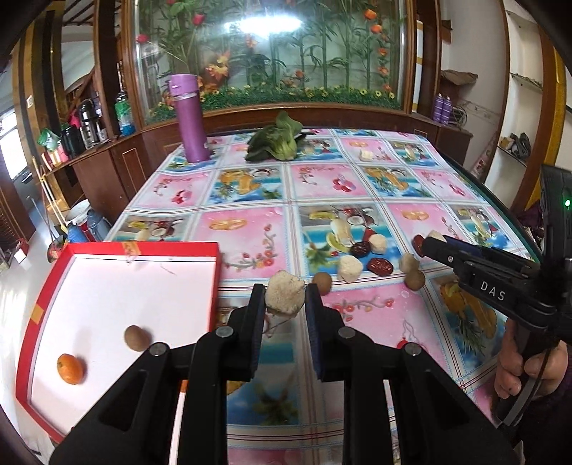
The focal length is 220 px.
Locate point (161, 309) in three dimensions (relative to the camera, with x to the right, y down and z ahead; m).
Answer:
(-0.124, 0.075, 0.190)

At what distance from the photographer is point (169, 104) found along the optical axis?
3.451ft

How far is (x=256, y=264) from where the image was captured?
0.801 feet

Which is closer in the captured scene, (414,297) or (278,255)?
(414,297)

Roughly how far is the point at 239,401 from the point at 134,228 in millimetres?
290

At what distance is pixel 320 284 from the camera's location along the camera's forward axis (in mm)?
203

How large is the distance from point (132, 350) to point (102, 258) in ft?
0.511

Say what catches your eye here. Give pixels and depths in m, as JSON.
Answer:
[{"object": "red box", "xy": [122, 247], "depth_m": 0.222}, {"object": "brown round fruit", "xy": [137, 337], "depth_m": 0.146}, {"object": "pale crumbly chunk", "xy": [285, 296], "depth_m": 0.113}, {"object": "tablecloth", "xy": [358, 315], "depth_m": 0.192}]

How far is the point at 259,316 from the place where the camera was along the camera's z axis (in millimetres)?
94

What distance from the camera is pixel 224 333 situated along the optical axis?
7.4 cm

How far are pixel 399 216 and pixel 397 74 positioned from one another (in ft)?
4.700

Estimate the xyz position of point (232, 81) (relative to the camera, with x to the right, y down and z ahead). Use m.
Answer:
(-0.306, -0.920, 1.048)

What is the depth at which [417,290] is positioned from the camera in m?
0.205

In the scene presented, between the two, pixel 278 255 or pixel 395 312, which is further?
pixel 278 255

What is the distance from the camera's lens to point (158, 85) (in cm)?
96.5

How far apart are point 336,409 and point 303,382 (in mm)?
37

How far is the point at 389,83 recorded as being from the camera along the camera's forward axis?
1094mm

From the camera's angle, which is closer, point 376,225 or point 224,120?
point 376,225
